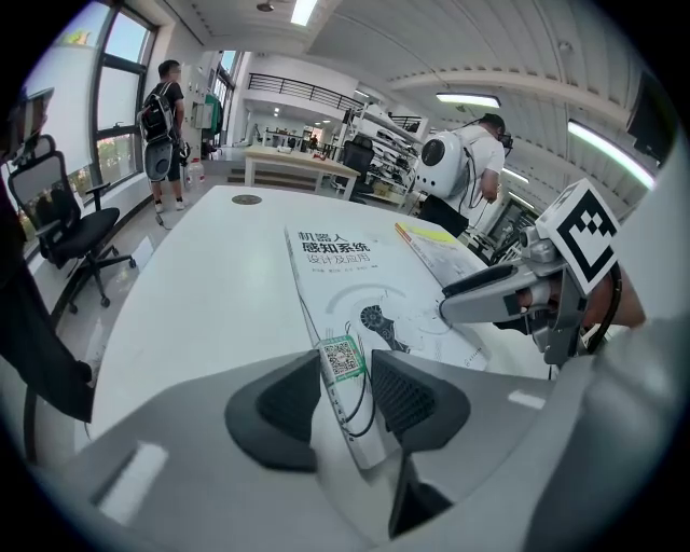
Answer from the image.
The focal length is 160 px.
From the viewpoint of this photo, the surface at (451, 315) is 159 millimeters away.
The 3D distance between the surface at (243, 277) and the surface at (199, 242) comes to 87 millimeters.
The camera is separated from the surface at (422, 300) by 189 millimeters.
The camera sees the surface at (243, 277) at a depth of 147 millimeters.
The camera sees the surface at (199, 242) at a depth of 159 millimeters.
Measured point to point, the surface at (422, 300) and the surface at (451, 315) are 40 millimeters apart.
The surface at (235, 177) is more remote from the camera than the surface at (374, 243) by 2083 millimeters.
